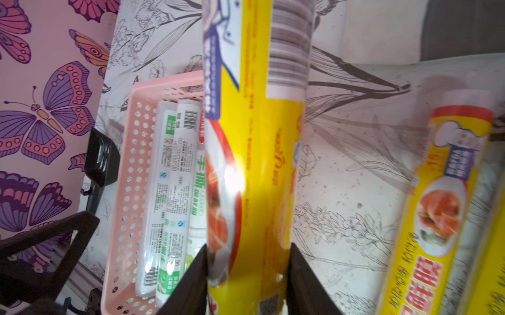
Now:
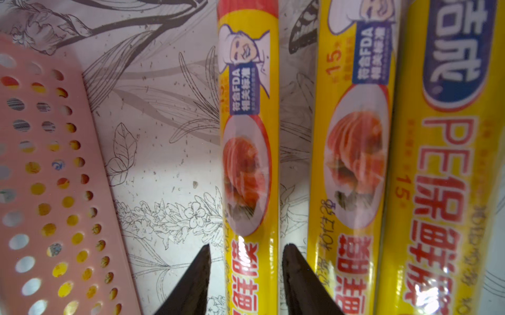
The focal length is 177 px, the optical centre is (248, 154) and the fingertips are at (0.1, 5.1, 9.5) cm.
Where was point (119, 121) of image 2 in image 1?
[306, 143]
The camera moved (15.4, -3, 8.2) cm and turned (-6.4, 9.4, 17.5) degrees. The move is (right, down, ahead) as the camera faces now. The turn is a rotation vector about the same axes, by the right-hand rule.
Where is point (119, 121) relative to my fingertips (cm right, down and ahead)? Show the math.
Match in image 1: (306, 143)
Lens distortion: small
Corrected for the turn = (306, 143) rotated by (6.4, -9.4, -17.5) degrees = (268, 112)
Parallax in x = 268 - 119 = 149 px
Pixels from centre = 268 - 248 = 20 px
Depth = (focal length * move right - pixels from centre * move ahead) / parallax = (177 * 15.4 - 20 * 8.2) / 149 = (2725.8 - 164) / 149 = 2561.8 / 149 = 17.2 cm
Right of the camera ≈ -12.5 cm
Down from the camera ≈ -3.0 cm
Offset = (right, down, depth) - fingertips = (-12.5, -3.0, 17.2) - (0.1, 5.1, 9.5) = (-12.6, -8.1, 7.7) cm
Between the fingers? no
